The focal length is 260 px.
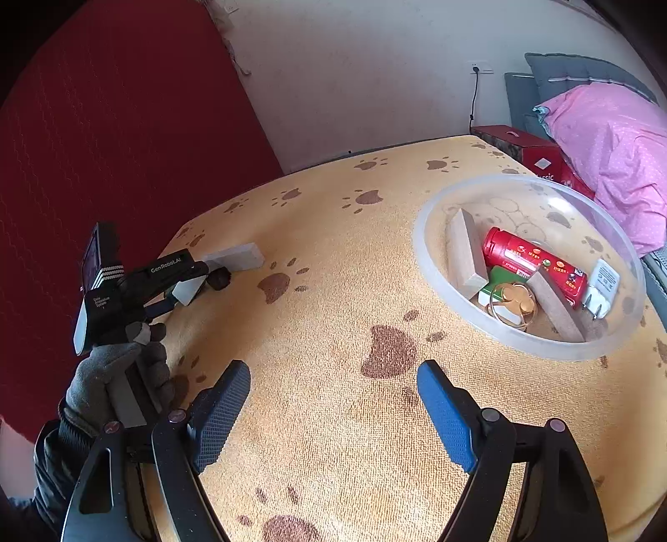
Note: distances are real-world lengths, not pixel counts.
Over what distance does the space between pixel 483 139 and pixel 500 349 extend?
1.42 m

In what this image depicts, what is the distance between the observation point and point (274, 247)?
1.065 ft

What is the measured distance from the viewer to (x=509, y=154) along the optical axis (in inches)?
34.25

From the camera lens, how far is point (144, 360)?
176mm

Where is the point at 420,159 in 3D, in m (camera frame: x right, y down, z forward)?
(0.149, -0.234, 0.387)

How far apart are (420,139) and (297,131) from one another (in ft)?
2.47

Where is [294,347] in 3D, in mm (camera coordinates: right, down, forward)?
(-33, 44, 207)

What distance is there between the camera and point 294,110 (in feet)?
4.05

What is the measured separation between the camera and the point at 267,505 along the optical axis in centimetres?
12.2

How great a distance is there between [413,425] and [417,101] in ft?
5.29

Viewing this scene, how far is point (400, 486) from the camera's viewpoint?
0.11m

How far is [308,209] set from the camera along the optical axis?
0.37 metres

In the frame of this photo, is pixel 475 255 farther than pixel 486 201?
No

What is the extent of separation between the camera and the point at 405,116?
1.21m

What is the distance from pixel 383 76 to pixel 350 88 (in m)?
0.21

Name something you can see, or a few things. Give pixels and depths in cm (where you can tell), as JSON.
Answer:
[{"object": "clear bowl", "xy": [420, 250]}, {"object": "white plug", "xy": [602, 288]}, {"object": "dark red curtain", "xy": [104, 146]}, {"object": "red bottle", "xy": [533, 263], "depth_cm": 14.4}, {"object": "red box", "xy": [537, 154]}]

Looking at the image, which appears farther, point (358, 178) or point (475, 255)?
point (358, 178)

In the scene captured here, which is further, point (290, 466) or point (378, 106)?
point (378, 106)
